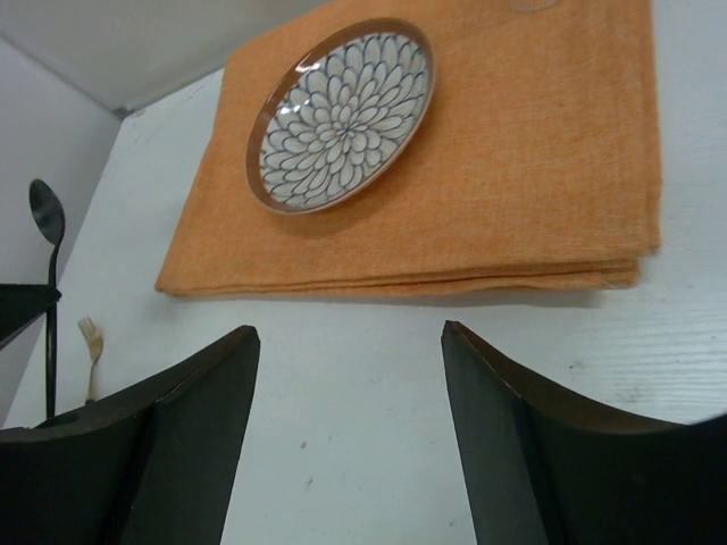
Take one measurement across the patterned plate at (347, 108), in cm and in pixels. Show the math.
True size ≈ 20.0 cm
Opposite edges: (261, 202), (420, 30)
Size in pixels = √((420 - 261)² + (202 - 30)²) = 234 px
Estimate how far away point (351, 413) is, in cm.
32.4
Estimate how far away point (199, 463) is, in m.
0.096
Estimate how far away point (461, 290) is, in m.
0.292
